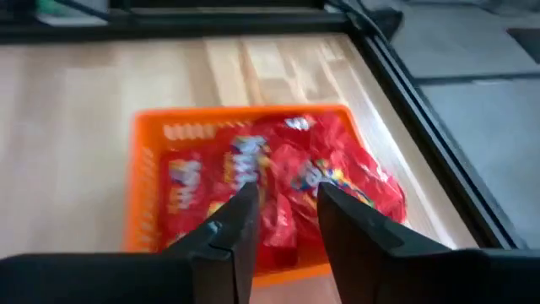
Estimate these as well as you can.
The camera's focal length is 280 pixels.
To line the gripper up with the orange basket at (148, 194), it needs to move 8cm to the left.
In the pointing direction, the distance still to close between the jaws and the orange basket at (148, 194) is 4cm.
